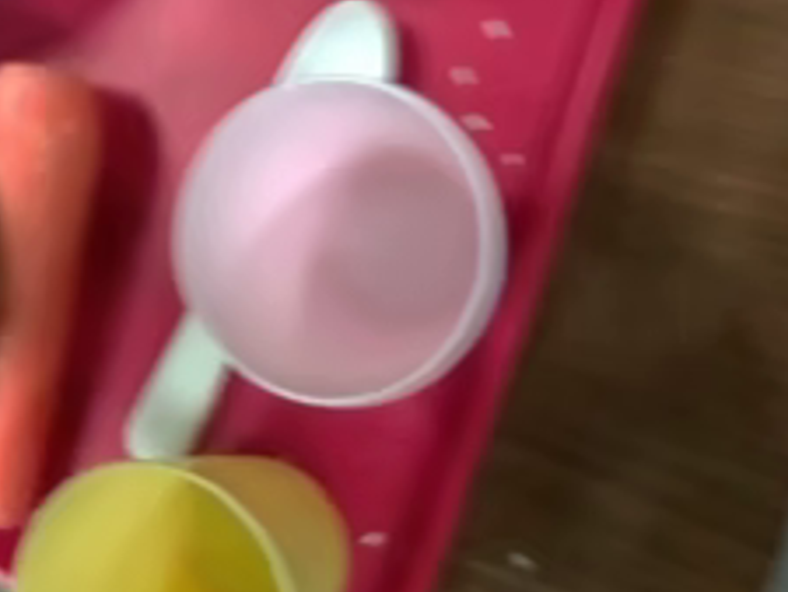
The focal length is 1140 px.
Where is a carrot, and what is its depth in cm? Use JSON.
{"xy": [33, 113], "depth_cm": 34.2}
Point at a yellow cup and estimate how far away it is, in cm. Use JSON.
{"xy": [180, 569], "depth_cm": 33.8}
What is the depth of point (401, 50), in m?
0.343
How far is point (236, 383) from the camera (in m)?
0.357
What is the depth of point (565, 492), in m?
0.325
